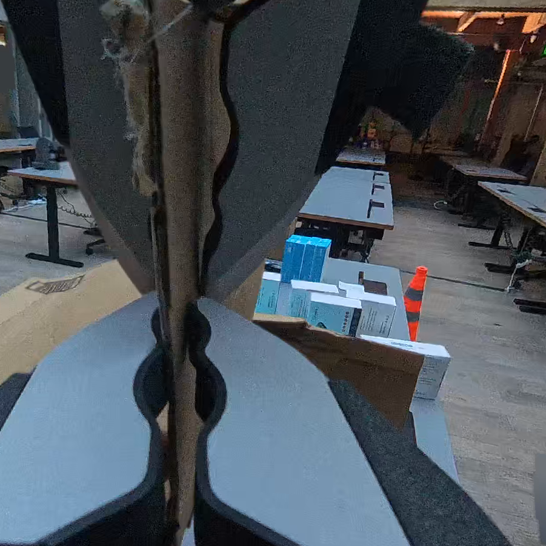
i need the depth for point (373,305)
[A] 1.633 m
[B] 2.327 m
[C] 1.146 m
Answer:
C
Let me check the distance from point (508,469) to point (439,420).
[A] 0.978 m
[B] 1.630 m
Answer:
B
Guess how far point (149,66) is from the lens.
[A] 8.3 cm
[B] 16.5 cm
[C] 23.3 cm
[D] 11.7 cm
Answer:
A
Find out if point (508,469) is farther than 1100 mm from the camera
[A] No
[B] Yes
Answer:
B
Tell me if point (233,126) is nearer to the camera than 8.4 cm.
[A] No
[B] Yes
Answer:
A
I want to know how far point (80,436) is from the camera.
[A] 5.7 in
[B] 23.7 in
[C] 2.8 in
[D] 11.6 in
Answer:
C
